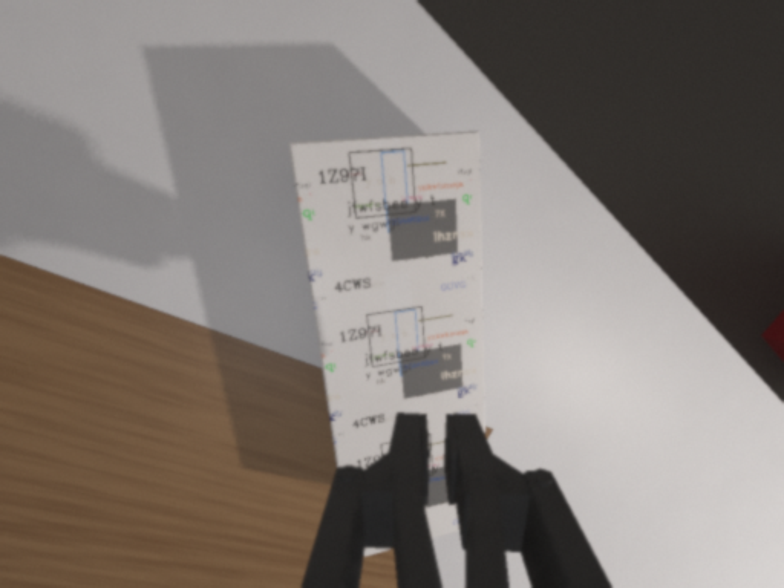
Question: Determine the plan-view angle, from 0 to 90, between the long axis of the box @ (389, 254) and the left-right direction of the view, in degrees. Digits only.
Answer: 85

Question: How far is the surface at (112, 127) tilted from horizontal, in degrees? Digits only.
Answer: 0

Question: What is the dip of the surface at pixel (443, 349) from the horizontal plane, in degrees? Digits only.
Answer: 0

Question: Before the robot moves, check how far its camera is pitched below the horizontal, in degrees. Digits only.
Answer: 71

